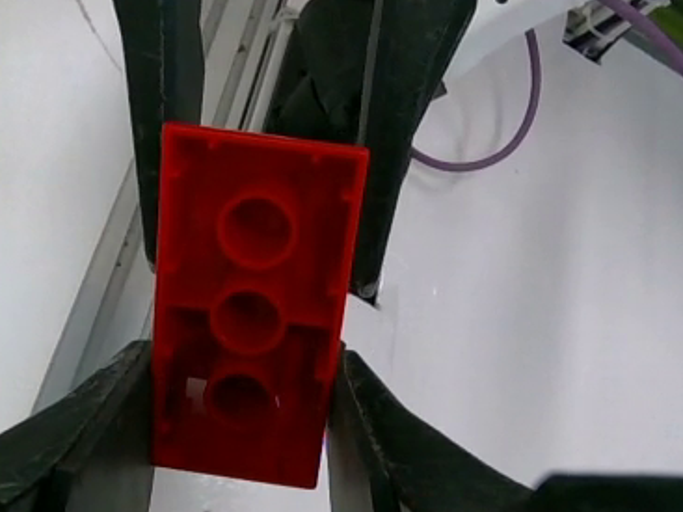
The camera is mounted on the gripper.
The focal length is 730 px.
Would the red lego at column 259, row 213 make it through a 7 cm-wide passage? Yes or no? yes
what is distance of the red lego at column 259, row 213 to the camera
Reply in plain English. The camera sees the red lego at column 259, row 213 at a depth of 123 mm.
